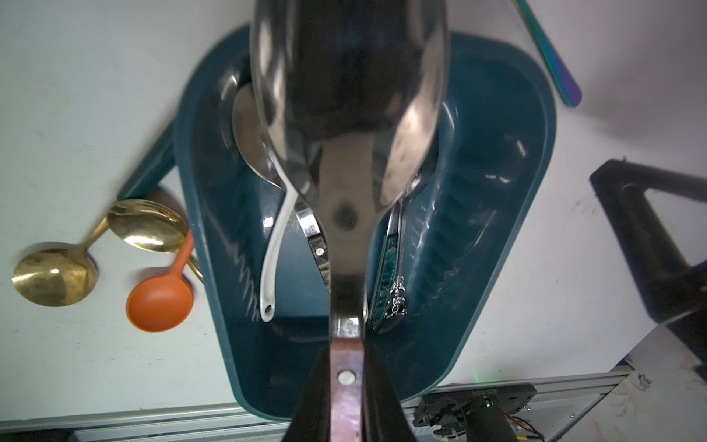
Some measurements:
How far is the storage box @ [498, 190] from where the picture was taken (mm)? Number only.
146
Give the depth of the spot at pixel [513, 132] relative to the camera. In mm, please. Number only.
127
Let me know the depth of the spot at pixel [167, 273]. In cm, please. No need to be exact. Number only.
19
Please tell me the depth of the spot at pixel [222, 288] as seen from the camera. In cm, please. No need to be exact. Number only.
13
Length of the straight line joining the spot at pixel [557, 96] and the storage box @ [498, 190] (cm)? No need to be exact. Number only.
9
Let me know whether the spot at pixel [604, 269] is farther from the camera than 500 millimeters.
No
